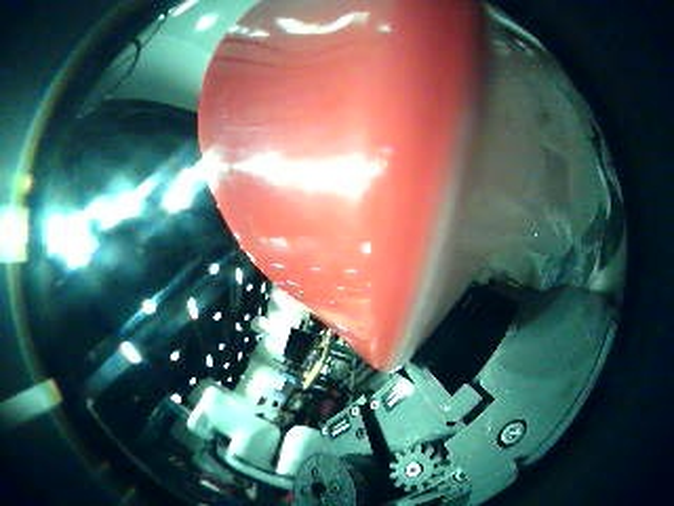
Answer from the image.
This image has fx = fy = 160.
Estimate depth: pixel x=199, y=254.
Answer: Close to 2698 millimeters.
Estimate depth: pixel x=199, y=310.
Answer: Close to 2896 millimeters.
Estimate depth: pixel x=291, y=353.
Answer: Close to 2028 millimeters.
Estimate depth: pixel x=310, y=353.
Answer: Close to 1990 millimeters.
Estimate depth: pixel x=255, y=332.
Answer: Close to 5537 millimeters.
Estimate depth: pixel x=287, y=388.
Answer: Close to 1707 millimeters.
